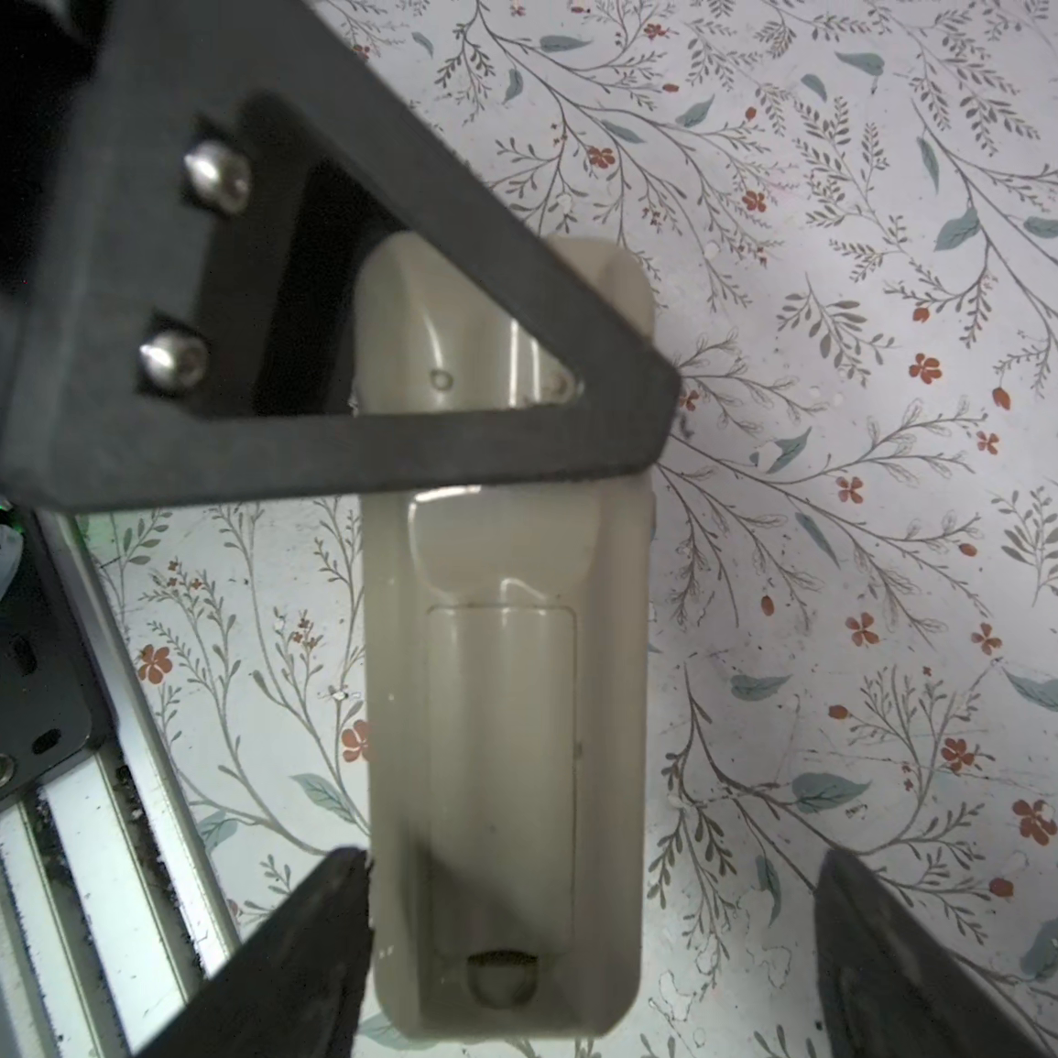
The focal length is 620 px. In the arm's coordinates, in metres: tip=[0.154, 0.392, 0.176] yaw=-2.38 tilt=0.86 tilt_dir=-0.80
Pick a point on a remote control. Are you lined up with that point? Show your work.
Remote control: at (506, 713)
Where the gripper would land if lowered vertically: (585, 884)
Gap right in the image: about -0.012 m
Gap up in the image: about 0.024 m
Image right, in the arm's axes = (cos(yaw), sin(yaw)) = (cos(-2.38), sin(-2.38)) = (-0.724, -0.690)
Image up, in the arm's axes = (-sin(yaw), cos(yaw)) = (0.690, -0.724)
Move = gap right * image right + gap up * image up = -0.012 * (-0.724, -0.690) + 0.024 * (0.690, -0.724) = (0.025, -0.009) m
New position = tip + move = (0.154, 0.392) + (0.025, -0.009) = (0.179, 0.383) m
Distance to move = sqrt(0.025^2 + (-0.009)^2) = 0.027 m
Lined up (within 0.02 m)? 0.027 >= 0.02, so no
